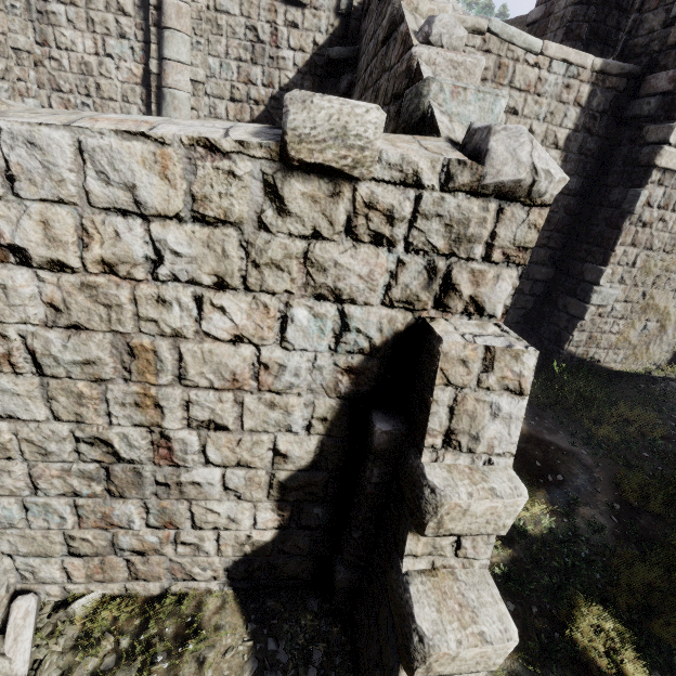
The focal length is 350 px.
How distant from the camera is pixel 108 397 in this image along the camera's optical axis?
304 cm

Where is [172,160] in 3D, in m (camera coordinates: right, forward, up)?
(-1.10, 2.32, 1.18)

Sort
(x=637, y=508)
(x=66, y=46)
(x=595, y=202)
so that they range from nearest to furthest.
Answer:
(x=637, y=508), (x=595, y=202), (x=66, y=46)

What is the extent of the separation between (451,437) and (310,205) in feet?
6.77

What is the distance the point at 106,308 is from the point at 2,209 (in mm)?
862

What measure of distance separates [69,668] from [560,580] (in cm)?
609

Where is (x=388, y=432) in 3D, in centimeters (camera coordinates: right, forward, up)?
(44, 305, -83)

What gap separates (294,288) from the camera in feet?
9.10

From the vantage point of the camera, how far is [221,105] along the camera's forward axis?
993 centimetres

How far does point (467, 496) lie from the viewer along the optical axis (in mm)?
2523

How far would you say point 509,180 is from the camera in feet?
8.15

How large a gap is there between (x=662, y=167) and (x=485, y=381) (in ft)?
25.5

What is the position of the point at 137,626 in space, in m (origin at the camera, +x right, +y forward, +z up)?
(-2.34, 4.04, -3.36)

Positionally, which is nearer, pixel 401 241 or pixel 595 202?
pixel 401 241

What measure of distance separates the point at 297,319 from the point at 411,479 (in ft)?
5.31

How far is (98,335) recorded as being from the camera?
9.16 ft

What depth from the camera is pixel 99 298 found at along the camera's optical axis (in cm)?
267

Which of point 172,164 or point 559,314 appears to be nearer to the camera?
point 172,164

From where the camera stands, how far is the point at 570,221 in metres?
8.50

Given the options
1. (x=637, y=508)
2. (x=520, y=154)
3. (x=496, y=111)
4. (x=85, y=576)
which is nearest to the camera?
(x=520, y=154)

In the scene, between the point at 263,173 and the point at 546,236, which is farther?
the point at 546,236

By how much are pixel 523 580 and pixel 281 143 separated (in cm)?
601

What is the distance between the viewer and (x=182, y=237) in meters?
2.53
